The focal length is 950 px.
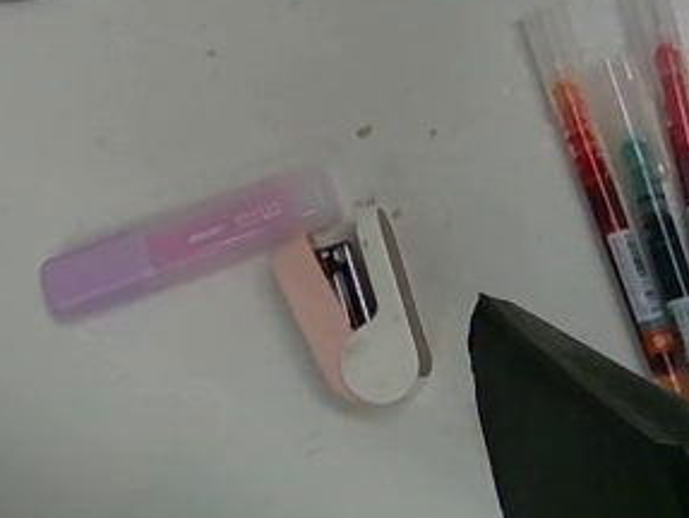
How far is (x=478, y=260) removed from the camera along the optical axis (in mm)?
334

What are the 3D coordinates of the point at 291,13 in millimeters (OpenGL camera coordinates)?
(-20, 94, -360)

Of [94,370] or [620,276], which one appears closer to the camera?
[620,276]

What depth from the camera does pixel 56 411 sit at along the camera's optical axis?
0.360 m

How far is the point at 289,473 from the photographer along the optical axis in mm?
338

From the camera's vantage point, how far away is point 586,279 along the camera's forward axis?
32.5 centimetres

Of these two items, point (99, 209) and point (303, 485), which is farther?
point (99, 209)

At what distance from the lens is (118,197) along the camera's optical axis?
0.365 metres

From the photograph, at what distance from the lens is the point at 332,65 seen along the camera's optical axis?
0.354m

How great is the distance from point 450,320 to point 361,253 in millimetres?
39

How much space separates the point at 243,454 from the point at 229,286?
0.061m

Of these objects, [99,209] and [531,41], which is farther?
[99,209]

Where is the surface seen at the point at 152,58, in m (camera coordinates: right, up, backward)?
(-0.077, 0.080, -0.370)

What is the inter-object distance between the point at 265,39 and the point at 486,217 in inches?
4.26

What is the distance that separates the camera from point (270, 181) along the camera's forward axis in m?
0.345

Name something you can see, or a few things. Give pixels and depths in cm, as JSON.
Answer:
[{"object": "pens", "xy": [646, 209], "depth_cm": 31.8}]

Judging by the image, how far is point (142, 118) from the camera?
0.368 meters

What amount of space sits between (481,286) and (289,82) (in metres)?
0.104
